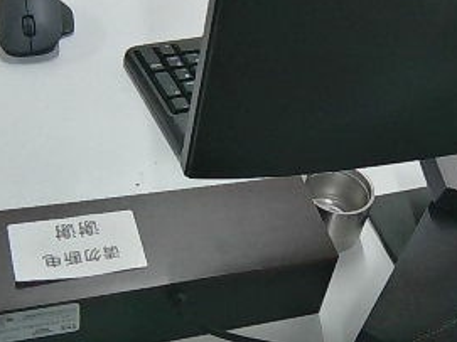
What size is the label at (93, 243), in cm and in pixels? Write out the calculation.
Actual size ≈ 8.0 cm
Edges: (10, 255), (139, 238)
Apparent size = √((139 - 10)² + (255 - 238)²) = 130 px
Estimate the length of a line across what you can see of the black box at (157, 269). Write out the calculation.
Actual size ≈ 9.9 cm
Edges: (149, 195), (166, 339)
Apparent size = √((166 - 149)² + (339 - 195)²) = 145 px
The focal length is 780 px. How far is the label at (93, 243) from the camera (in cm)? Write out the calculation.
Distance = focal length · actual size / apparent size = 780 · 8.0 / 130 = 48.0 cm
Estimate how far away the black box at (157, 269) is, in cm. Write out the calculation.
Distance = focal length · actual size / apparent size = 780 · 9.9 / 145 = 53.3 cm
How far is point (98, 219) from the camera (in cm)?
51.5
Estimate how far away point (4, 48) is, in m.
0.703
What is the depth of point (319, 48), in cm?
40.3
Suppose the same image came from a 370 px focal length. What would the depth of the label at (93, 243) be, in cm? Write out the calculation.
Distance = focal length · actual size / apparent size = 370 · 8.0 / 130 = 22.8 cm
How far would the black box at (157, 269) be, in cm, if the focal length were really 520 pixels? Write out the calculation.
Distance = focal length · actual size / apparent size = 520 · 9.9 / 145 = 35.5 cm
